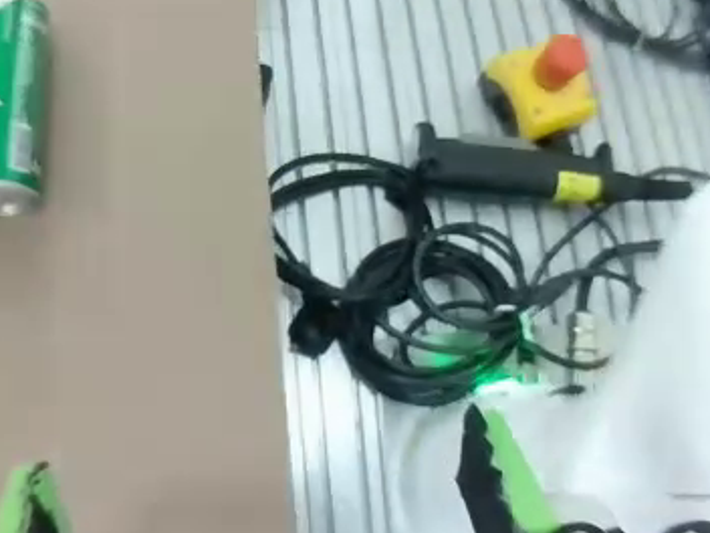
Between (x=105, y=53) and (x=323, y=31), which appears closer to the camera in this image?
(x=105, y=53)

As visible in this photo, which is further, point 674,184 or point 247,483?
point 674,184

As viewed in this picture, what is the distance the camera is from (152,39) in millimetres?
459

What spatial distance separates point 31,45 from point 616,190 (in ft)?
1.579

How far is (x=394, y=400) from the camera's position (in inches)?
21.40

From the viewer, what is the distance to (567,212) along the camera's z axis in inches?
24.82

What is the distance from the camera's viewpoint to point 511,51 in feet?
2.048

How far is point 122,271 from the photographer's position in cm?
41.7

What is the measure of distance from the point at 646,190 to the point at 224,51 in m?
0.388

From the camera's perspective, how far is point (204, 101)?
17.94 inches

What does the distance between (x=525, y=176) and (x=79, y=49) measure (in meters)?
0.366

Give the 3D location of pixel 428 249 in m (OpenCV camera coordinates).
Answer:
(0.060, -0.014, 0.590)

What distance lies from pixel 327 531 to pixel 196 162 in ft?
0.957

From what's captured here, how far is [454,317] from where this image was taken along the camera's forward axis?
54.4cm

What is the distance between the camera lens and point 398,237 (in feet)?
2.024

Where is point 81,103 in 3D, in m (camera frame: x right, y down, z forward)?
(-0.174, -0.105, 0.437)

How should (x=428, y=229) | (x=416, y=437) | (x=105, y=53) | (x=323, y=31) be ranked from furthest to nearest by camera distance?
(x=323, y=31), (x=428, y=229), (x=416, y=437), (x=105, y=53)

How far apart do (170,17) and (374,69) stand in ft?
0.766

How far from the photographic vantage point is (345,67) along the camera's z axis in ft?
2.119

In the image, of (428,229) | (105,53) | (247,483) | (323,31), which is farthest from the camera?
(323,31)

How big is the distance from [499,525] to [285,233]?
486 mm

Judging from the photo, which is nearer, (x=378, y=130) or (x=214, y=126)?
(x=214, y=126)

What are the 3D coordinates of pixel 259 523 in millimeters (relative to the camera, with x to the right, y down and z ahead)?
(-53, 147, 397)
